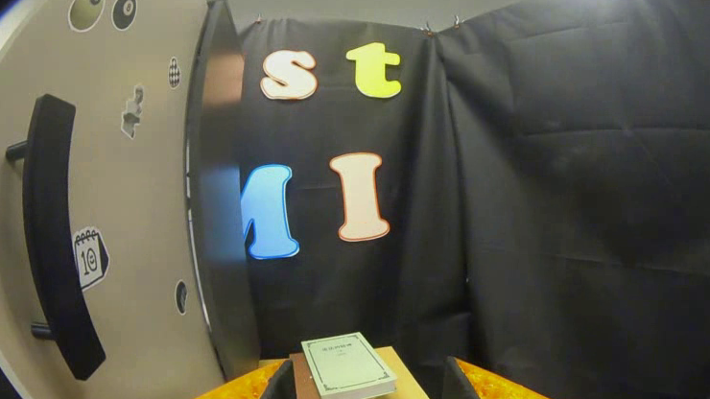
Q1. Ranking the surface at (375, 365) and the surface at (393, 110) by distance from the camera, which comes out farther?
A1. surface at (393, 110)

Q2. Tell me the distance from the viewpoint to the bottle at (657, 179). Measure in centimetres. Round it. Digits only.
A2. Bottle not visible.

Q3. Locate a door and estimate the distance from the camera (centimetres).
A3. (136, 202), 23 cm

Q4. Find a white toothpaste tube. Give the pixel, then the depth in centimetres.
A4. Not in frame.

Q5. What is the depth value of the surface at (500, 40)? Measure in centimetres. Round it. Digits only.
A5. 80

